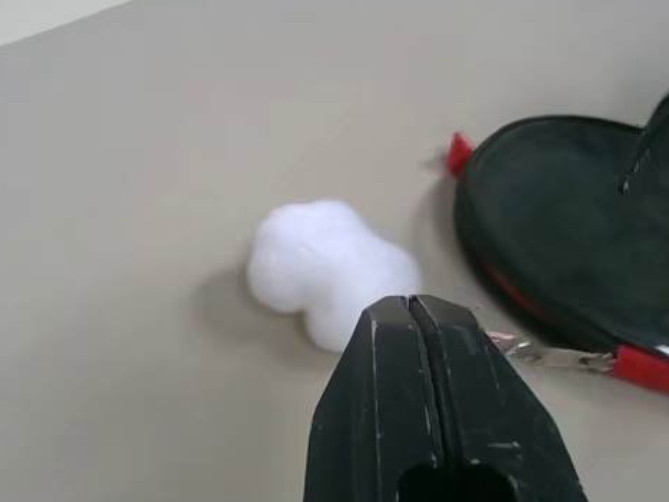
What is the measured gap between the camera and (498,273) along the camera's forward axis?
9.31 inches

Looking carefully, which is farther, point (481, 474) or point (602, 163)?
point (602, 163)

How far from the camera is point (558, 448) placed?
0.201 ft

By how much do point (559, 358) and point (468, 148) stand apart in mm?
130

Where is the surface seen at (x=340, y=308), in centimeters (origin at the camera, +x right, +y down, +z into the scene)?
(0.2, 2.0, 19.5)

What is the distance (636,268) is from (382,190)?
0.122m

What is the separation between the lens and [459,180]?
10.86 inches

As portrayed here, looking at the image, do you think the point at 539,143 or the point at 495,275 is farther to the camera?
the point at 539,143

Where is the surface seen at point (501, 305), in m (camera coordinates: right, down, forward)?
(0.070, 0.023, 0.235)

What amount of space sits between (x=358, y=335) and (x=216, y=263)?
16.6cm

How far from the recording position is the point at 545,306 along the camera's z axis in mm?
222

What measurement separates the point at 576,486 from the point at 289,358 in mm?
154

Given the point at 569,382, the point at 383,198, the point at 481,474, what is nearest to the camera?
the point at 481,474

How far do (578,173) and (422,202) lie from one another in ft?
0.278

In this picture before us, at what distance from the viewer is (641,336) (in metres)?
0.211

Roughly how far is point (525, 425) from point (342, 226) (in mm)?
151

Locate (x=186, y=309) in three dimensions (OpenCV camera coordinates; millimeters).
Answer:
(-57, 23, 219)

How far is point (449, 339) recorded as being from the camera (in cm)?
7.3

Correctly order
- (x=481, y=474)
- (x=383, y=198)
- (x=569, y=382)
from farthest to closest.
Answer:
(x=383, y=198)
(x=569, y=382)
(x=481, y=474)

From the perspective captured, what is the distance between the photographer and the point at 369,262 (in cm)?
20.0

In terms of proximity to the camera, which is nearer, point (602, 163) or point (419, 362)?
point (419, 362)

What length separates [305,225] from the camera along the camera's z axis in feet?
0.681

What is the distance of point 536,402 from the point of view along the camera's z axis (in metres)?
0.066
